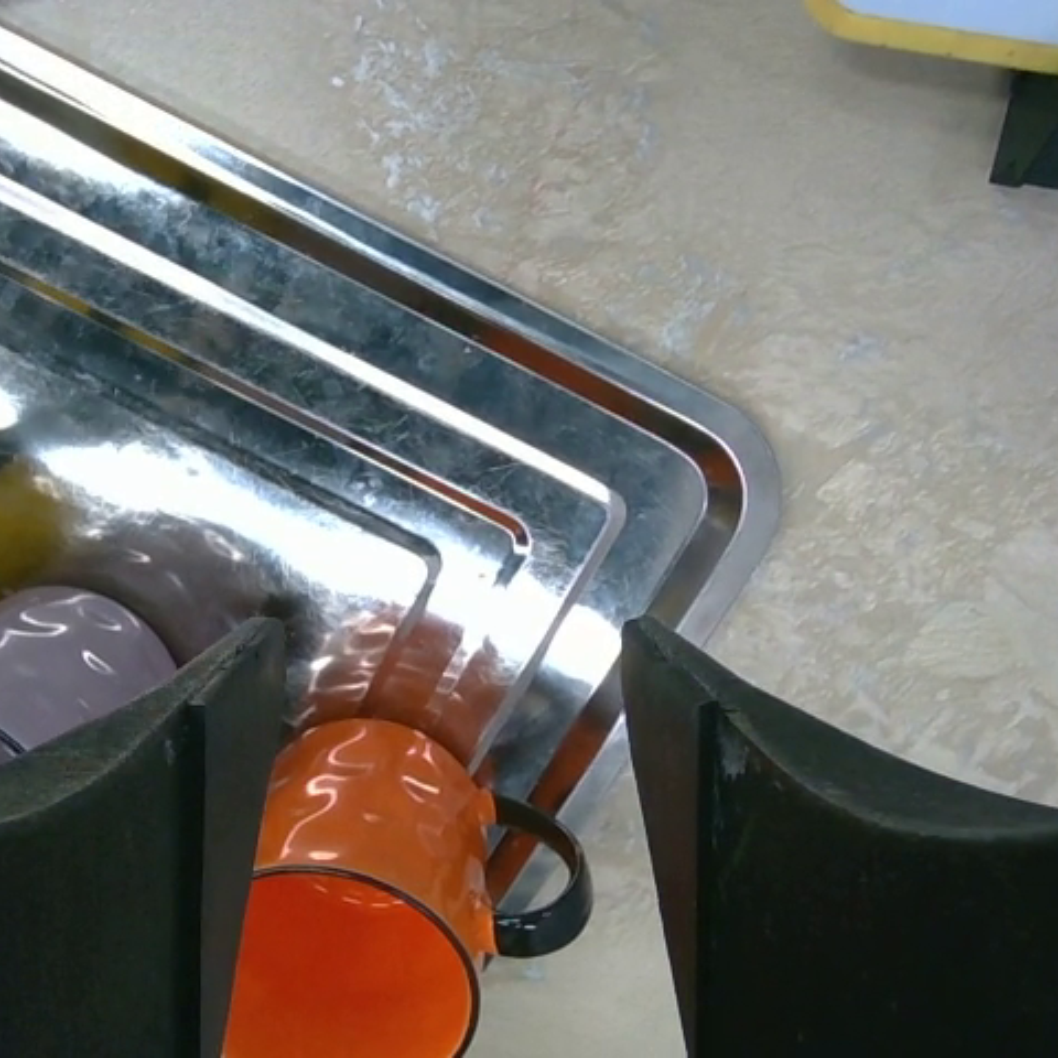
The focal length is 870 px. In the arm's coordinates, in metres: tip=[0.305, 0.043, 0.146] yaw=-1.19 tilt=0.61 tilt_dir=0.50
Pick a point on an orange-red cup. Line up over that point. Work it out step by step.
Orange-red cup: pixel (371, 931)
Going straight down, the gripper lands at: (492, 470)
Gap right in the image ≈ -0.041 m
Gap up in the image ≈ -0.165 m
Image right, in the arm's axes = (cos(yaw), sin(yaw)) = (cos(-1.19), sin(-1.19)) = (0.372, -0.928)
Image up, in the arm's axes = (-sin(yaw), cos(yaw)) = (0.928, 0.372)
Move = gap right × image right + gap up × image up = -0.041 × (0.372, -0.928) + (-0.165) × (0.928, 0.372) = (-0.168, -0.023) m
Target = tip + move = (0.305, 0.043) + (-0.168, -0.023) = (0.137, 0.020) m
Length of the move = √((-0.168)² + (-0.023)²) = 0.170 m
Already lined up (within 0.02 m)? 0.170 ≥ 0.02, so no
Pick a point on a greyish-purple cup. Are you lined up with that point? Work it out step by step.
Greyish-purple cup: pixel (49, 660)
Going straight down, the gripper lands at: (492, 470)
Gap right in the image ≈ -0.127 m
Gap up in the image ≈ -0.048 m
Image right, in the arm's axes = (cos(yaw), sin(yaw)) = (cos(-1.19), sin(-1.19)) = (0.372, -0.928)
Image up, in the arm's axes = (-sin(yaw), cos(yaw)) = (0.928, 0.372)
Move = gap right × image right + gap up × image up = -0.127 × (0.372, -0.928) + (-0.048) × (0.928, 0.372) = (-0.092, 0.100) m
Target = tip + move = (0.305, 0.043) + (-0.092, 0.100) = (0.213, 0.143) m
Length of the move = √((-0.092)² + 0.100²) = 0.136 m
Lined up (within 0.02 m)? 0.136 ≥ 0.02, so no
